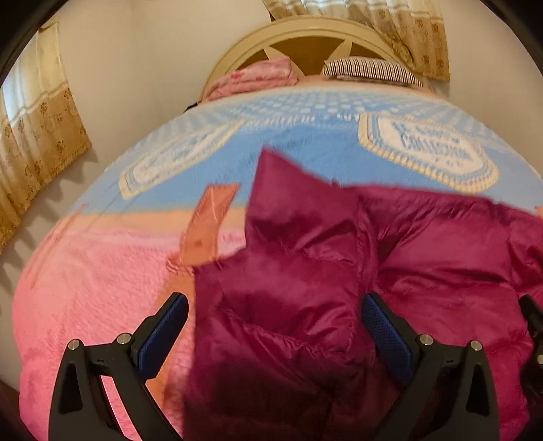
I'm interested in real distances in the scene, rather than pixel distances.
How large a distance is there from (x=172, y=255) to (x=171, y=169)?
241 millimetres

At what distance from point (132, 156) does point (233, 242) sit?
0.635 metres

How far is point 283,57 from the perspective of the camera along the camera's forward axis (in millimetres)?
1142

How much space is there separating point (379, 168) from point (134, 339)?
0.998ft

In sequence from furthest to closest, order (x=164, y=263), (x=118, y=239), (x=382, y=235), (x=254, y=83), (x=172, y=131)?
(x=254, y=83) → (x=172, y=131) → (x=118, y=239) → (x=164, y=263) → (x=382, y=235)

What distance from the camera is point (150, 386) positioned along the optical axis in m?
0.106

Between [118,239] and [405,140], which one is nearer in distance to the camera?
[118,239]

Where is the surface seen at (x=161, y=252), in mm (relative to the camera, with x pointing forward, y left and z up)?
(207, 123, -20)

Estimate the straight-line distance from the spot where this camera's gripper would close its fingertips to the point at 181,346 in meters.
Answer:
0.085

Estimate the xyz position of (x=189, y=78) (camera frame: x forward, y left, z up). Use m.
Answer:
(1.411, 0.759, 1.420)

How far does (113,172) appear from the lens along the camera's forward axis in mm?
502

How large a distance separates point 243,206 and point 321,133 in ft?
0.758

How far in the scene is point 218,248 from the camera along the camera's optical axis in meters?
0.197

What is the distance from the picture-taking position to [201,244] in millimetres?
205

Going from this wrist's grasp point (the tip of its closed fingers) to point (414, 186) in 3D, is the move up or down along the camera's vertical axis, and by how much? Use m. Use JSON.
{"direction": "up", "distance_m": 0.094}

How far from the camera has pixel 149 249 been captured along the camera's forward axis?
214 millimetres

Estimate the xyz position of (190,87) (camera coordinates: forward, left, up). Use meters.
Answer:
(1.481, 0.765, 1.350)

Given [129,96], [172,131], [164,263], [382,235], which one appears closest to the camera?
[382,235]

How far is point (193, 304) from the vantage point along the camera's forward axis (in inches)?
6.18

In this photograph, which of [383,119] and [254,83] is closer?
[383,119]

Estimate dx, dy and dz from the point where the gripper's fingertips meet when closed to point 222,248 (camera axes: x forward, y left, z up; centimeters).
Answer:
(6.5, 4.8, 2.1)

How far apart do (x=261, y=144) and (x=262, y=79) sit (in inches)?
38.28

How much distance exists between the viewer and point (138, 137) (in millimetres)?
1457

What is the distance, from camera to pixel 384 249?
12.2cm

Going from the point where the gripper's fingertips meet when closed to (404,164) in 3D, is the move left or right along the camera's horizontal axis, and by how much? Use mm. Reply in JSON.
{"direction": "right", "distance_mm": 192}

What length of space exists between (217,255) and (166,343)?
122 millimetres

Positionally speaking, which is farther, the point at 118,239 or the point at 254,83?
the point at 254,83
